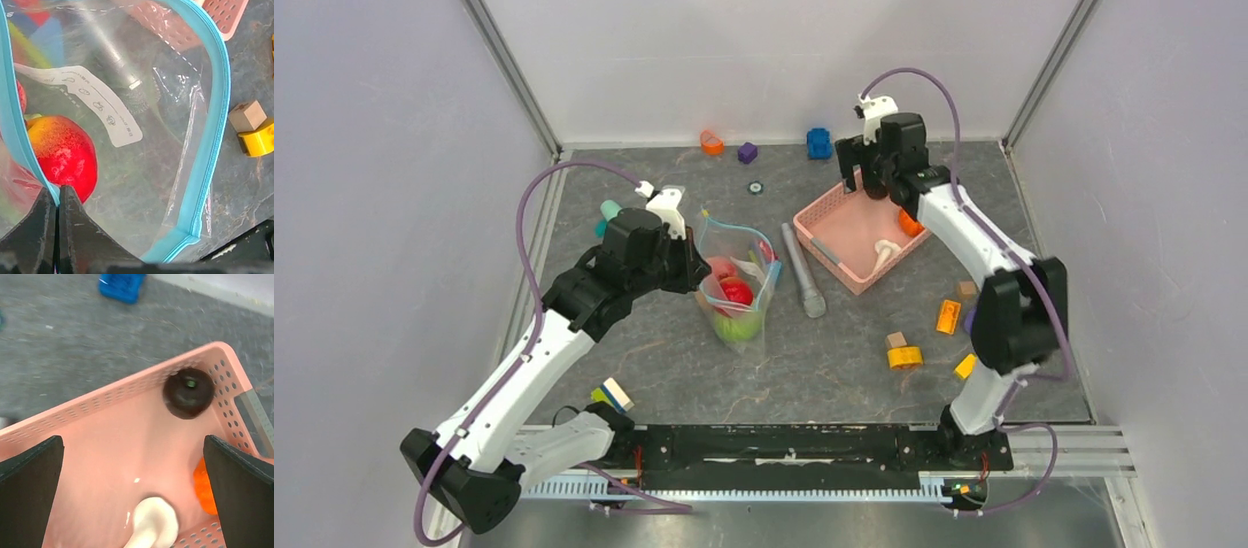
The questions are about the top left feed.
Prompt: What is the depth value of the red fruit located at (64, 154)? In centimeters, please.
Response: 22.1 centimeters

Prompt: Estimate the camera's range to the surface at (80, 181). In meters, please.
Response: 0.224 meters

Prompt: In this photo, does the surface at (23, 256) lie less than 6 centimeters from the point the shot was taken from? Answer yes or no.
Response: no

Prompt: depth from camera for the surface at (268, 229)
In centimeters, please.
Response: 53.3 centimeters

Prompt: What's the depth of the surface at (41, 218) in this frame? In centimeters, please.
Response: 10.3 centimeters

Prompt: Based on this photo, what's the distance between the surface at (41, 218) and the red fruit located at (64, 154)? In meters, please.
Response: 0.121 meters

